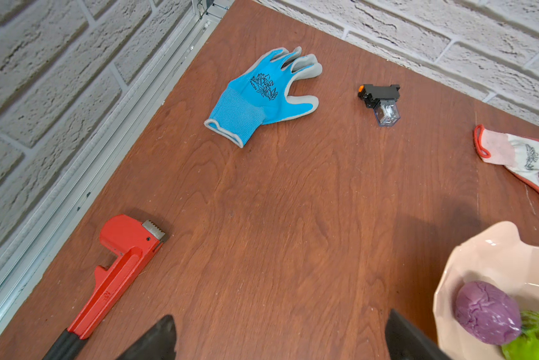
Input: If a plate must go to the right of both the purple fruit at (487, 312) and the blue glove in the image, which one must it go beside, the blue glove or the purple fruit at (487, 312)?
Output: the purple fruit
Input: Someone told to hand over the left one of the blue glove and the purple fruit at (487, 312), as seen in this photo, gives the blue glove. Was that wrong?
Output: no
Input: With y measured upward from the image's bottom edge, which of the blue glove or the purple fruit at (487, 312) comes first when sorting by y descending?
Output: the blue glove
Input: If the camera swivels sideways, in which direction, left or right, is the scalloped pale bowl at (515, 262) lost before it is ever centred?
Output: left
